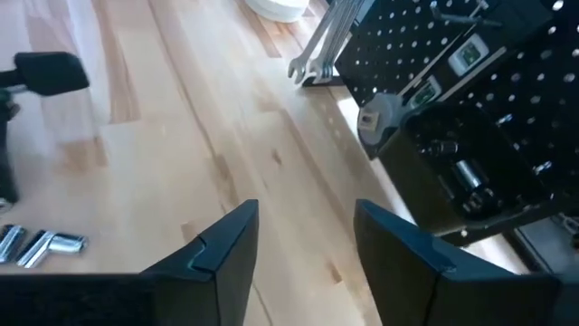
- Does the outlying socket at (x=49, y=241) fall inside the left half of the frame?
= yes
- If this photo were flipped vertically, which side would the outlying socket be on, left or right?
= left
